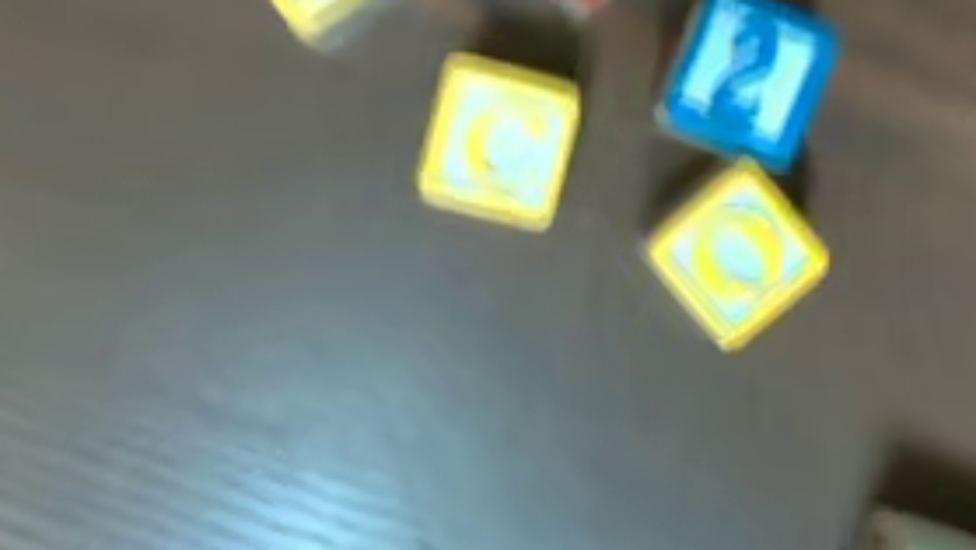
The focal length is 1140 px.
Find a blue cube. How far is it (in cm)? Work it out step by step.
Position in the image: (746, 68)
Edge pixels: (720, 151), (779, 1)
Size in pixels = sqrt((779 - 720)^2 + (151 - 1)^2) = 161 px
True size: about 3.4 cm
Distance from the camera = focal length * true size / size in pixels = 1140 * 3.4 / 161 = 24.1 cm
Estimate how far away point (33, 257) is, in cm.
27.8
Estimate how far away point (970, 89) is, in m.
0.271
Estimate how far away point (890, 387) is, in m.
0.280
